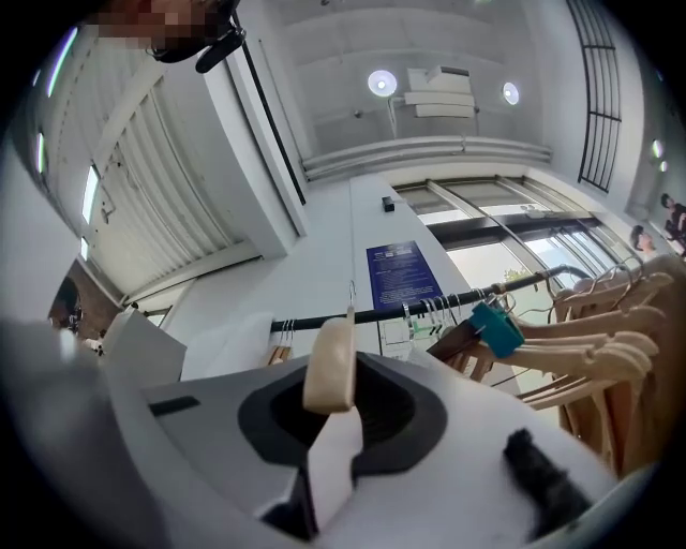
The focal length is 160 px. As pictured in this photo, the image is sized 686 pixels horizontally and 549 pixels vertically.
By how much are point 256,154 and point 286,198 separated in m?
0.410

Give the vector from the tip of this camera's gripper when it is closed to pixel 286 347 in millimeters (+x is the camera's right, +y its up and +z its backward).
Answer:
(-102, -88, -173)

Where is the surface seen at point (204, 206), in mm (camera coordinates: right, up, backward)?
(-1333, 632, -1189)

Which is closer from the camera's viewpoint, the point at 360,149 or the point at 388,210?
the point at 388,210

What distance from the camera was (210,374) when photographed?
20.0 cm

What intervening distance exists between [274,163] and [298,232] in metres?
0.622

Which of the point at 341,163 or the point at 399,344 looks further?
the point at 341,163

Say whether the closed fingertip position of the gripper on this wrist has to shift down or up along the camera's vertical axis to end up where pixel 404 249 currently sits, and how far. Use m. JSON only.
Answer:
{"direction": "up", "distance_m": 0.189}

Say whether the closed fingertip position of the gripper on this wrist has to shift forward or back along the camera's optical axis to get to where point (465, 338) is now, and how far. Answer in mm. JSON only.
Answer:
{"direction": "forward", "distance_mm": 55}

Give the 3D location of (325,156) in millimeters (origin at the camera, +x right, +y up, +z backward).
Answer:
(-395, 2390, -2879)

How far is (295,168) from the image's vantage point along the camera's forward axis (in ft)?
8.792

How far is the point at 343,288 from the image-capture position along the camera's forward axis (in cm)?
80.1

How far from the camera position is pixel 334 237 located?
1.244m

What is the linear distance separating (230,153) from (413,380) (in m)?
1.230

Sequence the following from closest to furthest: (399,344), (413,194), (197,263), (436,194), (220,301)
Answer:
(399,344) < (220,301) < (197,263) < (436,194) < (413,194)

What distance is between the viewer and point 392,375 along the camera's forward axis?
0.069 m

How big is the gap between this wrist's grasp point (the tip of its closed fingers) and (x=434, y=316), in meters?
0.236

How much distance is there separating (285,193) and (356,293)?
1.005 m

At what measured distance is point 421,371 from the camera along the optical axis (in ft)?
0.238

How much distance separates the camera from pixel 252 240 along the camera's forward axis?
115.0cm

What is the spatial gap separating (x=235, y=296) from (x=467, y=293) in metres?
1.307

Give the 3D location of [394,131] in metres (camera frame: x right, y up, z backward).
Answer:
(1.052, 2.965, -2.670)

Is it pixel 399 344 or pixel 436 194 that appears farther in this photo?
pixel 436 194

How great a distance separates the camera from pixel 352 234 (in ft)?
3.939

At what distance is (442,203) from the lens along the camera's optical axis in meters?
2.305

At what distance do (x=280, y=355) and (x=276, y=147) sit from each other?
147.9cm

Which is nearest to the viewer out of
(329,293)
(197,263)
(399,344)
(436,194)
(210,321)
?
(399,344)
